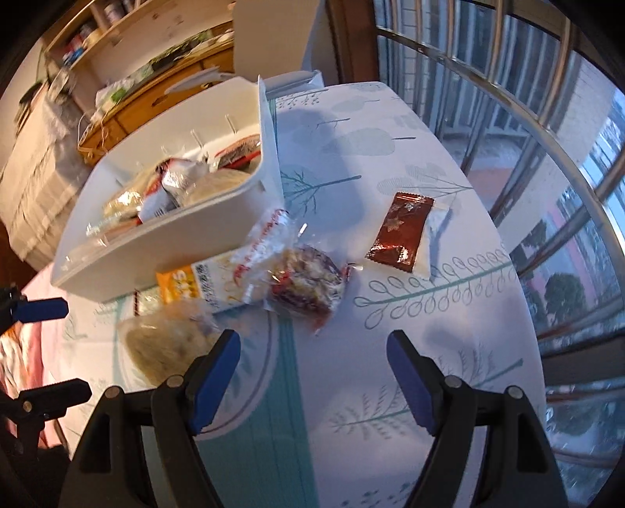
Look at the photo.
the white bin at (165, 242) range from camera - 15.1 cm.
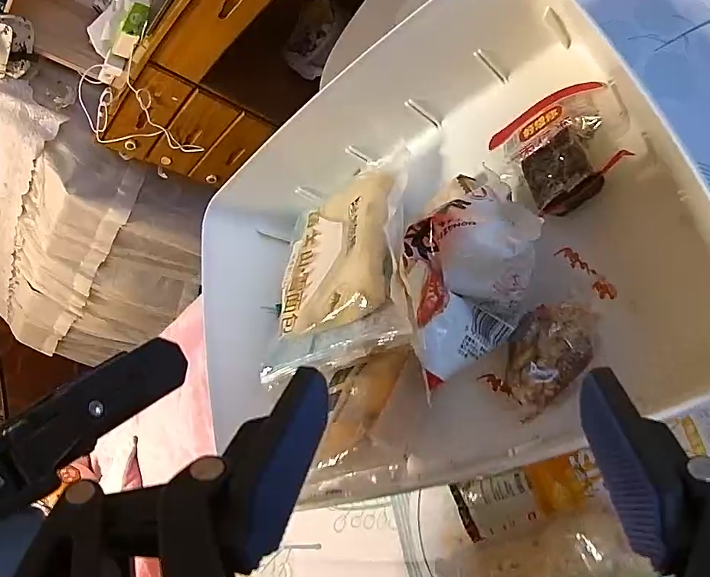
the red-and-white snack bag at (474, 277) range from camera - 21.3 cm.
